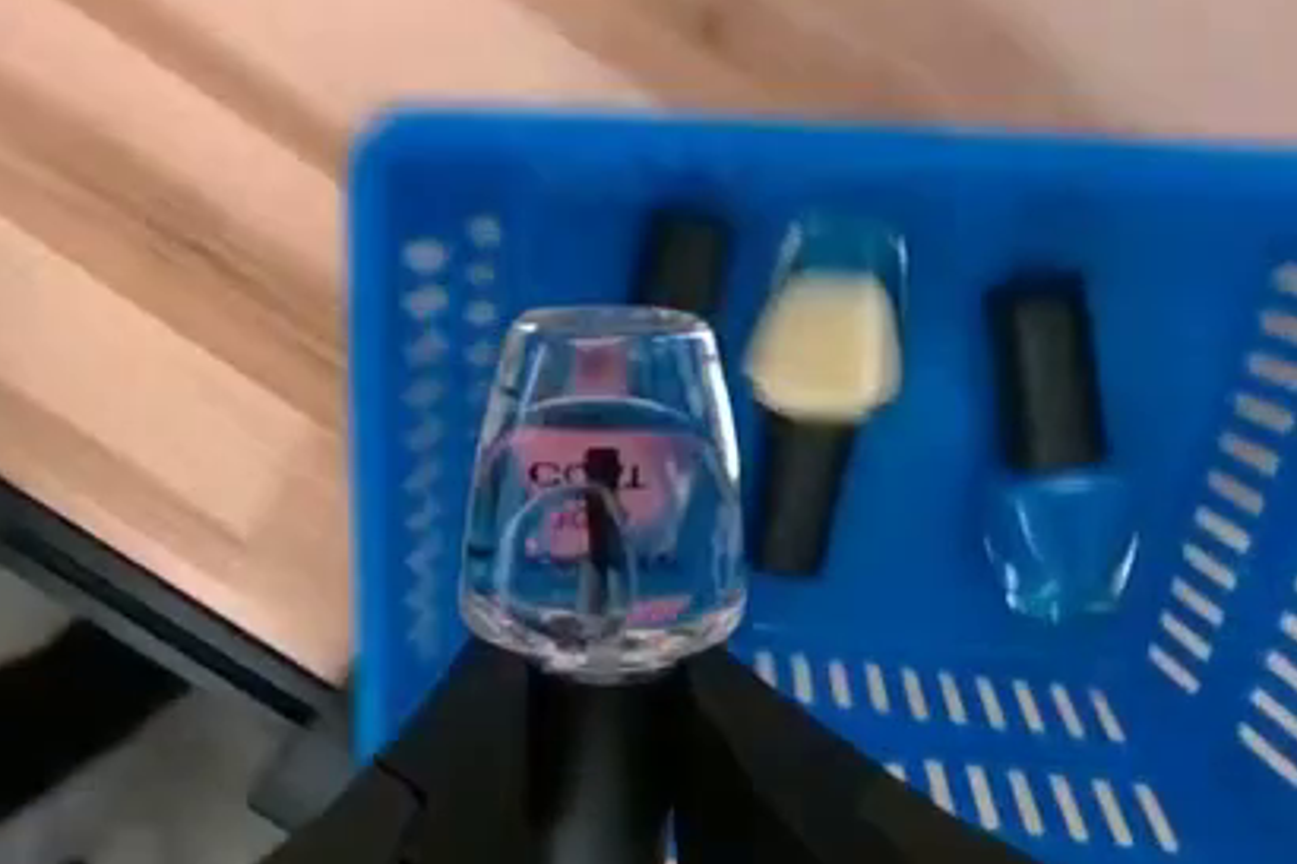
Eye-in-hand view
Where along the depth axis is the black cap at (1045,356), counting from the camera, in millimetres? It's about 167 millimetres away.
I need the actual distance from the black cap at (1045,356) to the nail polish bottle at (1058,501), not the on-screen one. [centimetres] approx 2.5 centimetres
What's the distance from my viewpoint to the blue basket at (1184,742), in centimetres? Depth: 17.6 centimetres.
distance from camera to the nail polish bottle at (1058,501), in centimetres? Approximately 17.2 centimetres.
